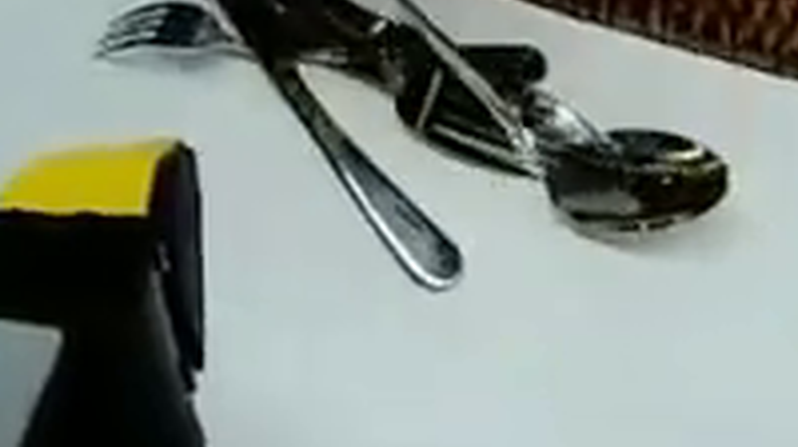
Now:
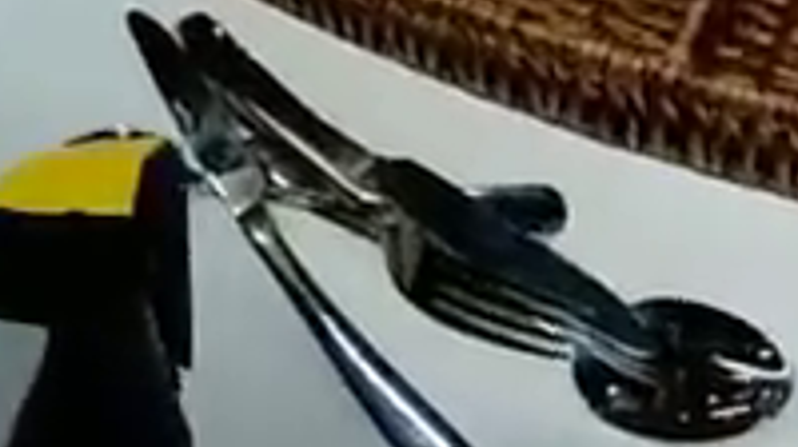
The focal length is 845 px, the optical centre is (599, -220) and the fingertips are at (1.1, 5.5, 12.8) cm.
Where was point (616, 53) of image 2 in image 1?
out of view
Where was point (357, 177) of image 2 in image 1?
[371, 36]
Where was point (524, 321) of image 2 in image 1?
[508, 142]
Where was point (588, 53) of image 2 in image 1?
out of view
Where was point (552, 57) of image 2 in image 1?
out of view
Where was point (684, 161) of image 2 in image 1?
[645, 30]
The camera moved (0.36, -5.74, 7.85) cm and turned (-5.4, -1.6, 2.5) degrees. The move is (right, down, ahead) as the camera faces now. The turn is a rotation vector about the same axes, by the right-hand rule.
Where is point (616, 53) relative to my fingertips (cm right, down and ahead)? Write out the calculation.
In image 1: out of view, so can't triangulate
Estimated depth ≈ 23.7 cm
Right of the camera ≈ 0.5 cm
Down from the camera ≈ 8.0 cm
Offset = (right, down, depth) - fingertips = (0.5, 8.0, 23.7) - (1.1, 5.5, 12.8) = (-0.6, 2.5, 10.9) cm
If I closed now, would that point be between the fingertips? no
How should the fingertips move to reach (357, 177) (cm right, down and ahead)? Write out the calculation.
In image 1: (371, 36)
Lens distortion: too large to triangulate
Estimated depth ≈ 25.4 cm
Right of the camera ≈ -8.2 cm
Down from the camera ≈ 13.4 cm
Offset = (right, down, depth) - fingertips = (-8.2, 13.4, 25.4) - (1.1, 5.5, 12.8) = (-9.3, 7.9, 12.6) cm
If I closed now, would that point be between the fingertips? no
